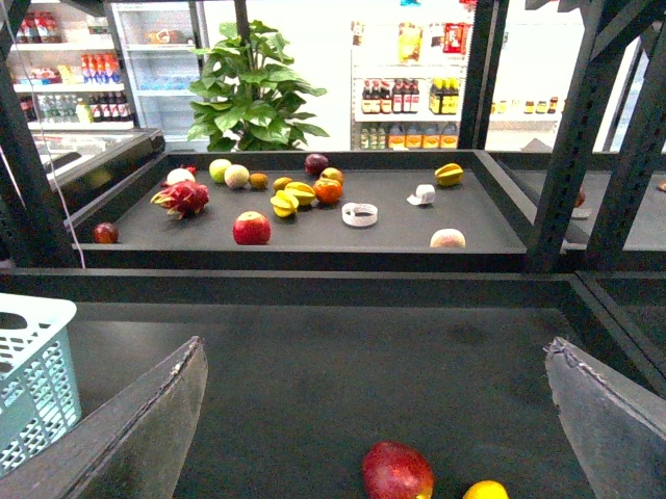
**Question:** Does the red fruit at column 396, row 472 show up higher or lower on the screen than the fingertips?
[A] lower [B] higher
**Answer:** A

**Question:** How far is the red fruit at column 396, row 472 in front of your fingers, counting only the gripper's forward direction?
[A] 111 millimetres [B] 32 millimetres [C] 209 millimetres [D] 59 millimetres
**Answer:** C

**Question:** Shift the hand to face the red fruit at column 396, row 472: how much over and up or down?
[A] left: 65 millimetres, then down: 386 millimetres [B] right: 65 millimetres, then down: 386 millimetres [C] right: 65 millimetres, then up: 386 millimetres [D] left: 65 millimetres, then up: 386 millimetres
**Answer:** B

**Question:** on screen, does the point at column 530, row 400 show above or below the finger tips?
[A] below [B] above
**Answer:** A

